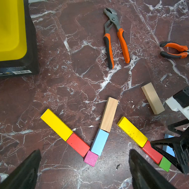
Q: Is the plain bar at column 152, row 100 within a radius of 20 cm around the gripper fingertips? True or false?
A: False
